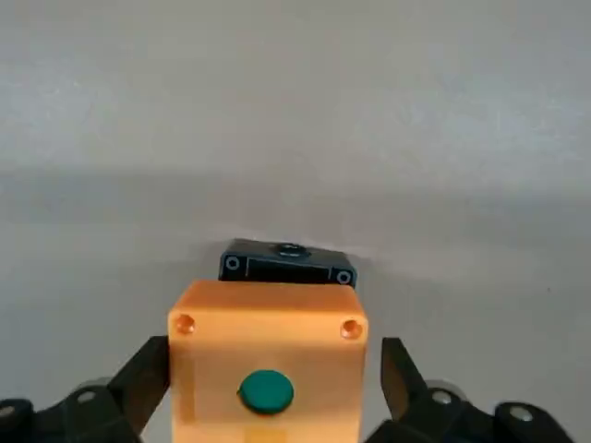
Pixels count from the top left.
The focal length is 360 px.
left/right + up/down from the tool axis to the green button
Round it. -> left: 0cm, down: 1cm
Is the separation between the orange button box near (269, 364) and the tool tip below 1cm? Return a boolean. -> false
